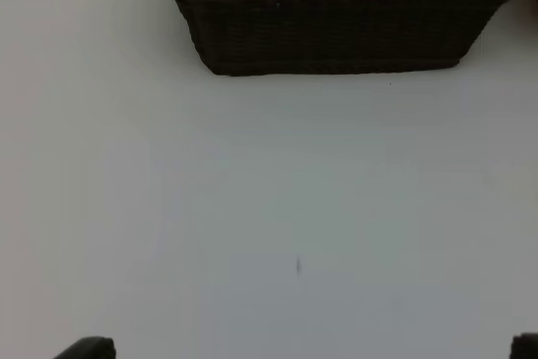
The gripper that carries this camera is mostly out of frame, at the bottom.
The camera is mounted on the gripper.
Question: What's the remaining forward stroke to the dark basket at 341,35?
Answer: The dark basket at 341,35 is 41.6 cm ahead.

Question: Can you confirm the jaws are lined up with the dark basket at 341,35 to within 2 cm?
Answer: no

